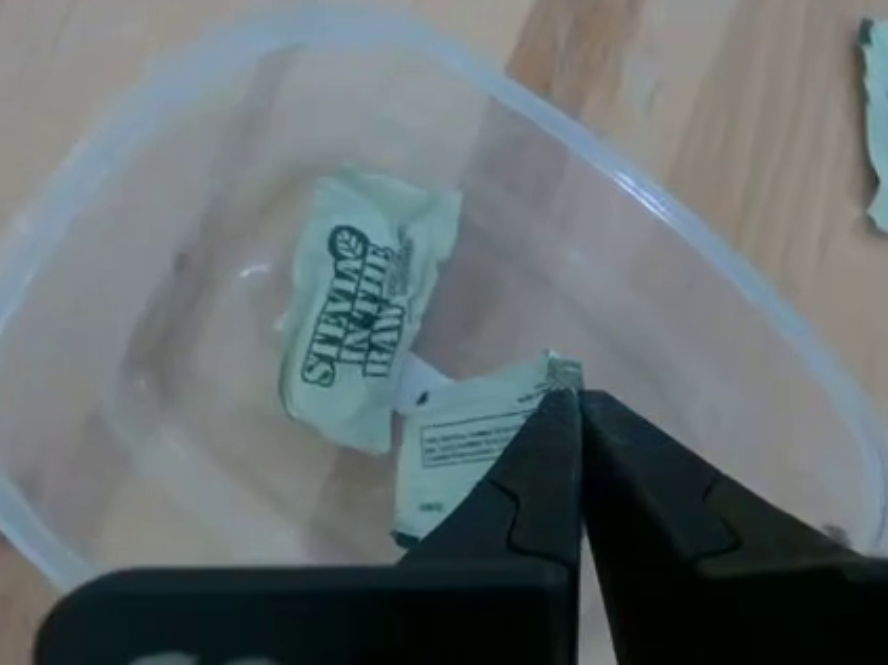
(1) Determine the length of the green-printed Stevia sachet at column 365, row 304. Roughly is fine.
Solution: 5 centimetres end to end.
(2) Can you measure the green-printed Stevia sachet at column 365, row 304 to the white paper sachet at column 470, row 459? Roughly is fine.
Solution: ~4 centimetres
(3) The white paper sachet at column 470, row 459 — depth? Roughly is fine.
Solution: Depth: 12 centimetres.
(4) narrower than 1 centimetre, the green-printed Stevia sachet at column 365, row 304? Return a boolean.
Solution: false
